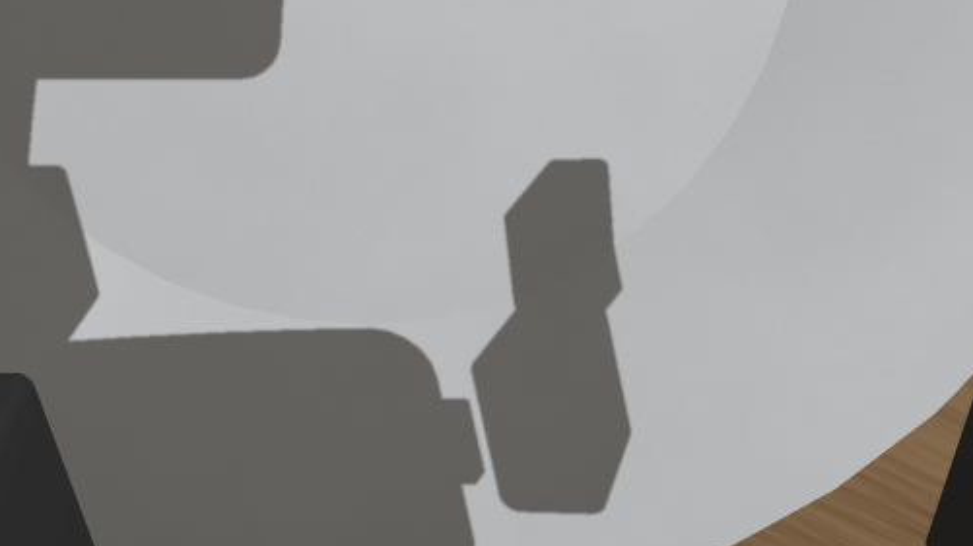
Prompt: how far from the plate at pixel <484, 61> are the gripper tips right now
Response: ~86 mm

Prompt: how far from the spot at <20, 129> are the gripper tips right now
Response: ~117 mm

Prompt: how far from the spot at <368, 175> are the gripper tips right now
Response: ~89 mm

